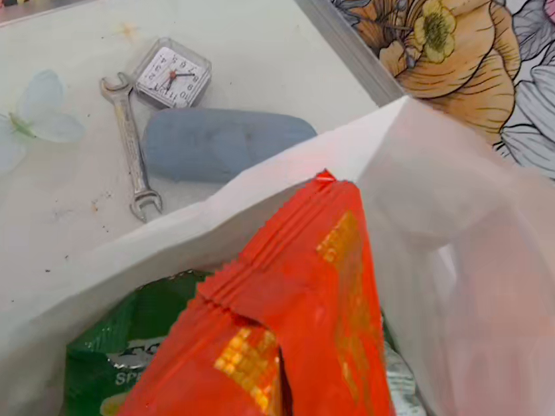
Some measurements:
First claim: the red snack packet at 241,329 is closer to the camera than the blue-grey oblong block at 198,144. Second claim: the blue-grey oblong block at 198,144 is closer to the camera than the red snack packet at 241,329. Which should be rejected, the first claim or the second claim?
the second claim
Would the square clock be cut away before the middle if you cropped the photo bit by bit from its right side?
no
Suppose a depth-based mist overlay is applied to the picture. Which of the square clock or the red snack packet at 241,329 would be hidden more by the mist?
the square clock
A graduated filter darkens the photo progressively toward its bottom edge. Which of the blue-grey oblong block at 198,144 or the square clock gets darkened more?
the blue-grey oblong block
